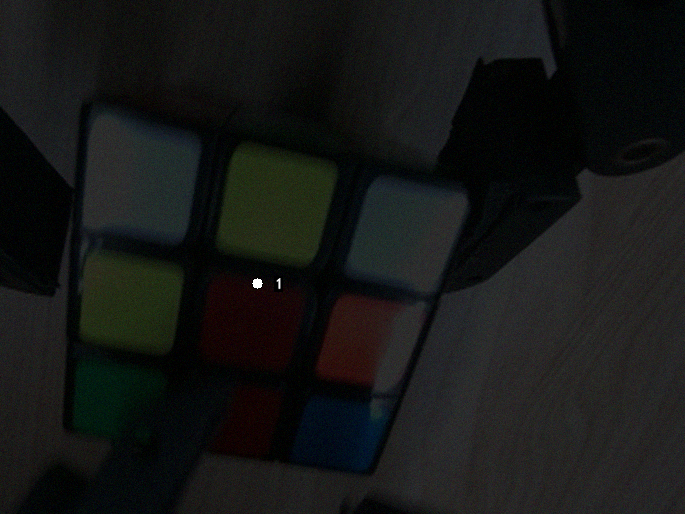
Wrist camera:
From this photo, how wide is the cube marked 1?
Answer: About 5 centimetres
